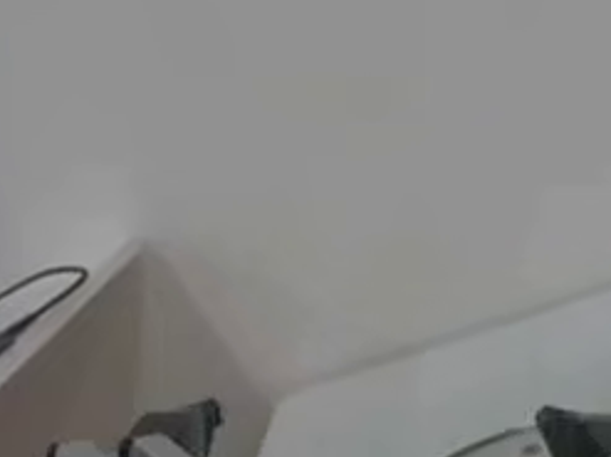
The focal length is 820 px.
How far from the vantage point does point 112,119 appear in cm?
76.1

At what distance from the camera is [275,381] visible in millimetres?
800

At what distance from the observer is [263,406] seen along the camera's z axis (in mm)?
811

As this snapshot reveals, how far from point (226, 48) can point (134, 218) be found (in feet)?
0.611

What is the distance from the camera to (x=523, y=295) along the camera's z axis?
0.722 metres

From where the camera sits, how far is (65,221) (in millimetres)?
799

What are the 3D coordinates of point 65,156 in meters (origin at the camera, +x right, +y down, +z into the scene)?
(-0.225, -0.068, 0.781)

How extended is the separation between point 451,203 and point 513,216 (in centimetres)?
5.5

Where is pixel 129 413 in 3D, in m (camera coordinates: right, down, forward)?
(-0.178, 0.189, 0.845)

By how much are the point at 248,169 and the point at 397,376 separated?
0.754 ft

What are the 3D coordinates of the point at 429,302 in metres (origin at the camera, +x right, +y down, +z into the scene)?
(0.114, 0.068, 0.744)

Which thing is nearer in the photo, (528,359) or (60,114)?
(528,359)

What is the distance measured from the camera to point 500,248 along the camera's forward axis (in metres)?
0.716

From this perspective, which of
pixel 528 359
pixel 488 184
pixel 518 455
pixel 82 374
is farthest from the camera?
pixel 82 374

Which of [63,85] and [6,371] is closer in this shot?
[6,371]

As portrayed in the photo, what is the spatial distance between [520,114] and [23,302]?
431mm

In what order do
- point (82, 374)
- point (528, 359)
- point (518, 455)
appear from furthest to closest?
point (82, 374) > point (528, 359) > point (518, 455)

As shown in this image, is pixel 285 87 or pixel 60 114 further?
pixel 60 114

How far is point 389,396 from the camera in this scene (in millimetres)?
704

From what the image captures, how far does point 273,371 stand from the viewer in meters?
0.797

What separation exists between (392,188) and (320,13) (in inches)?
6.47

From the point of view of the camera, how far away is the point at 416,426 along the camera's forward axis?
63.7cm

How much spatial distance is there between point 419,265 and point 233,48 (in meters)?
0.255
